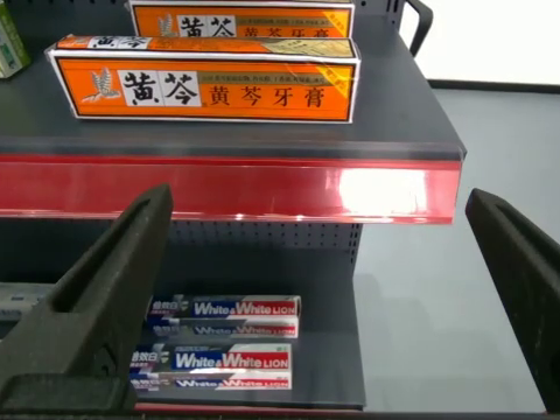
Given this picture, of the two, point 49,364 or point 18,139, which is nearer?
point 49,364

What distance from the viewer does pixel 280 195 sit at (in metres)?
0.253

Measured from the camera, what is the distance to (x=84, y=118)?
0.268 metres

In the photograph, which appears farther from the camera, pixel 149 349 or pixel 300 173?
pixel 149 349

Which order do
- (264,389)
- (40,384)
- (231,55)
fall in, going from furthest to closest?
(264,389), (231,55), (40,384)

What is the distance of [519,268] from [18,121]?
0.306 metres

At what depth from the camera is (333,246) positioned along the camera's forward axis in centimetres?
68.8

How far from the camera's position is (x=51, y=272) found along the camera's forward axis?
69.4cm

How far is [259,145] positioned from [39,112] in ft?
0.541

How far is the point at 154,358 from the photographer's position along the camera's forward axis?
524 millimetres

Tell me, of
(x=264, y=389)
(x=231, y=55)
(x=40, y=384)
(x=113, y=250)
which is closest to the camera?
(x=40, y=384)

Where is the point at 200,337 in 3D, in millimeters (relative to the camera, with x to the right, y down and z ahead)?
(-115, 183, 549)

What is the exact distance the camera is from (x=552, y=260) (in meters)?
0.090

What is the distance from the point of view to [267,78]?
0.805ft

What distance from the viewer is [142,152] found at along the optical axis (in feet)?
0.807

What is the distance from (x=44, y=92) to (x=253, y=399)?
412mm

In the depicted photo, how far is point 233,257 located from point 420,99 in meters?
0.465

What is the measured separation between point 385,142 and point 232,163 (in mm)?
99

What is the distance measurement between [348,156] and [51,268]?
2.154ft

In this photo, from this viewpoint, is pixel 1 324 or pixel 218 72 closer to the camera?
pixel 218 72

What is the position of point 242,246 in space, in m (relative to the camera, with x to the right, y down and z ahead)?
(-0.069, 0.066, 0.688)

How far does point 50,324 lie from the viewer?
2.87 inches

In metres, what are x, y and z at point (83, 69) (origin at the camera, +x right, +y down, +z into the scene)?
(-0.124, -0.088, 0.243)
